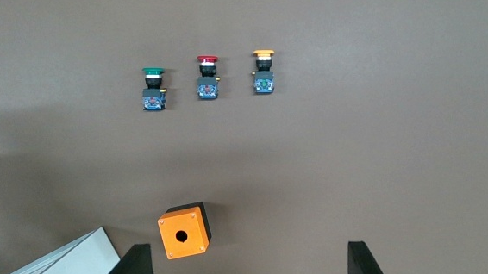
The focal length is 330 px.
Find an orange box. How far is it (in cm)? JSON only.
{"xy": [184, 228], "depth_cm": 60.0}
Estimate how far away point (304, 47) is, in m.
0.63
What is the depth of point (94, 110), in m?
0.64
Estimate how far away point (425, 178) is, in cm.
64.9
